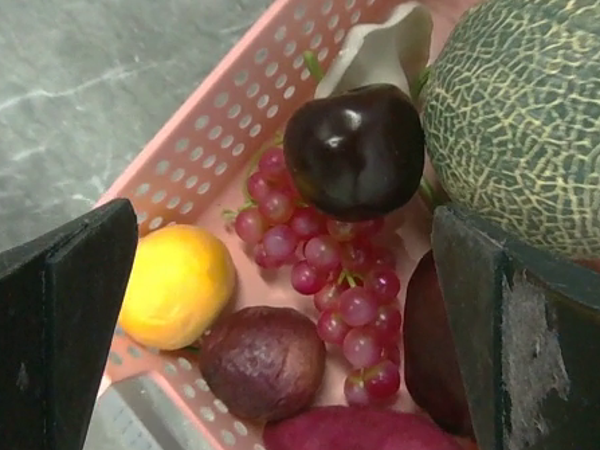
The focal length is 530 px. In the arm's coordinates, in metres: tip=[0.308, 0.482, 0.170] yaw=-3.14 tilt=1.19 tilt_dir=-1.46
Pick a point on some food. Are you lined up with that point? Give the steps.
Food: pixel (321, 231)
Going straight down, the gripper lands at: (359, 249)
Error right in the picture ≈ -0.019 m
Error up in the picture ≈ 0.009 m
Picture right, in the arm's axes = (cos(yaw), sin(yaw)) = (cos(-3.14), sin(-3.14)) = (-1.000, -0.002)
Picture up, in the arm's axes = (-sin(yaw), cos(yaw)) = (0.002, -1.000)
Move = error right · picture right + error up · picture up = -0.019 · (-1.000, -0.002) + 0.009 · (0.002, -1.000) = (0.019, -0.009) m
Goal = tip + move = (0.308, 0.482) + (0.019, -0.009) = (0.327, 0.473) m
Distance to move = √(0.019² + (-0.009)²) = 0.021 m
Lined up (within 0.02 m)? 0.021 ≥ 0.02, so no
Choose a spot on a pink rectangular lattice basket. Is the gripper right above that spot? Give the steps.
Pink rectangular lattice basket: pixel (255, 81)
Going straight down, the gripper lands at: (359, 249)
Error right in the picture ≈ -0.049 m
Error up in the picture ≈ 0.084 m
Picture right, in the arm's axes = (cos(yaw), sin(yaw)) = (cos(-3.14), sin(-3.14)) = (-1.000, -0.002)
Picture up, in the arm's axes = (-sin(yaw), cos(yaw)) = (0.002, -1.000)
Move = error right · picture right + error up · picture up = -0.049 · (-1.000, -0.002) + 0.084 · (0.002, -1.000) = (0.049, -0.084) m
Goal = tip + move = (0.308, 0.482) + (0.049, -0.084) = (0.357, 0.398) m
Distance to move = √(0.049² + (-0.084)²) = 0.097 m
Lined up (within 0.02 m)? 0.097 ≥ 0.02, so no
